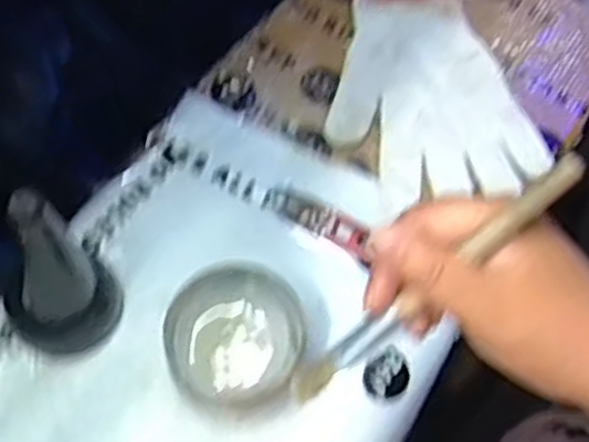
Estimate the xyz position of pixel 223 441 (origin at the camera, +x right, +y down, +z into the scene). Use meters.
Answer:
(-0.042, 0.132, 0.492)

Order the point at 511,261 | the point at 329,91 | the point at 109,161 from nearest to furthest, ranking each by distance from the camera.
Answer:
the point at 511,261 < the point at 329,91 < the point at 109,161

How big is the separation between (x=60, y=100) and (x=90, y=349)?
0.20 meters

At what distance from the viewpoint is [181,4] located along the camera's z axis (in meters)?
0.70

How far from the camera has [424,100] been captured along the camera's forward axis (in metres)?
0.61

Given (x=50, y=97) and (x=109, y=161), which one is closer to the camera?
(x=50, y=97)

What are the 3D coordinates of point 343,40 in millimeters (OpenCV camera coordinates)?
(38, -139, 635)

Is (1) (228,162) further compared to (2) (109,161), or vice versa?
(2) (109,161)

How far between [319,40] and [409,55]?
2.76 inches

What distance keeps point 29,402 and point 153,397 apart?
7.3cm

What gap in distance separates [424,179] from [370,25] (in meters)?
0.14

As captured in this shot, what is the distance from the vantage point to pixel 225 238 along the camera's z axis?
55.6cm

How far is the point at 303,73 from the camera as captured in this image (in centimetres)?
62.3

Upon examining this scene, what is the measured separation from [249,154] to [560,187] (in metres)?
0.30

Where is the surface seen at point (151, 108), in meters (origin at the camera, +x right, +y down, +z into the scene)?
(-0.120, -0.094, 0.695)

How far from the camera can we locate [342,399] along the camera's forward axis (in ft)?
1.65

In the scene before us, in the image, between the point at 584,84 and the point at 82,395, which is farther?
the point at 584,84

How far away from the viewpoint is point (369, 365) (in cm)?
51.9

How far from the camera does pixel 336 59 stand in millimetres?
626

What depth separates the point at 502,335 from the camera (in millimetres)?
325

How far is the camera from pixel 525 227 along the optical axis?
33.1 centimetres

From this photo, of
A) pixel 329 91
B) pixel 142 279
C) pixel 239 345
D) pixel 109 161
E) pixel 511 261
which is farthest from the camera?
pixel 109 161
